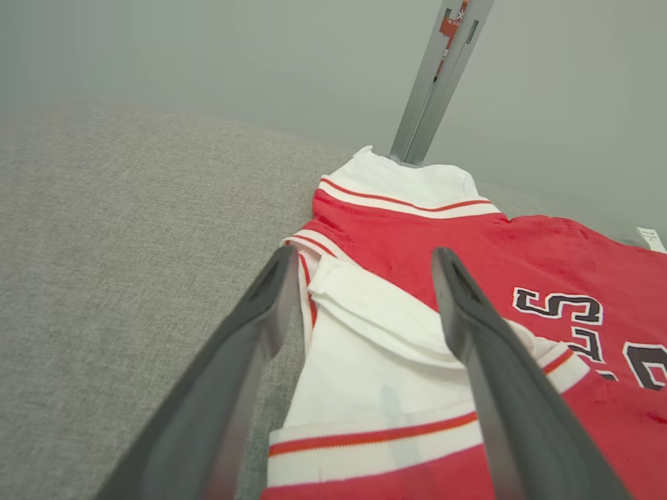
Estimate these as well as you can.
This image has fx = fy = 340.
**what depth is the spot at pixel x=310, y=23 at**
It's roughly 53.3 cm from the lens.

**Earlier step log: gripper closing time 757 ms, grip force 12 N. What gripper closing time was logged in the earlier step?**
757 ms

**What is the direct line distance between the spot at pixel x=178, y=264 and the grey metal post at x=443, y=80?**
approx 56.9 cm

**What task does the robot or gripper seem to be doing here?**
It seems to be handling a garment, perhaps to fold or straighten it.

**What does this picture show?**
A red and white sleeveless jersey with dark lettering lies on a grey fabric-like surface, with two blurry dark gripper fingers in front of it and a metal post behind.

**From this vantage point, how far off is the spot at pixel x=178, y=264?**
18.8 cm from the camera.

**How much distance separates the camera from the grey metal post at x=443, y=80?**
Depth: 57.5 cm.

